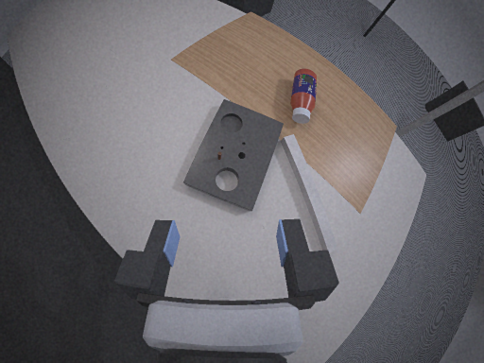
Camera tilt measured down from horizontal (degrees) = 77 degrees
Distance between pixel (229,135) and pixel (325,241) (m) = 0.222 m
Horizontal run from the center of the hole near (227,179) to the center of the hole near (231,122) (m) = 0.089 m
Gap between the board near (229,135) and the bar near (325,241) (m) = 0.007 m
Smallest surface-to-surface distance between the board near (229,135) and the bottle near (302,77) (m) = 0.022 m
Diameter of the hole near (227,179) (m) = 0.034 m
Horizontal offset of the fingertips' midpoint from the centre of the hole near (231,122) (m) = 0.153 m
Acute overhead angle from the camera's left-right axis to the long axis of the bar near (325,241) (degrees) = 69 degrees
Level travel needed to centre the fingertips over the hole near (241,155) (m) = 0.104 m
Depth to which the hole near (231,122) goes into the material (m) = 0.009 m
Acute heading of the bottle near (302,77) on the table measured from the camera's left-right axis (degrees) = 77 degrees
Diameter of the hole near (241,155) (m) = 0.011 m
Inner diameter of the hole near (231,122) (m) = 0.034 m
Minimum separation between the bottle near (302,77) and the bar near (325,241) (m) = 0.031 m
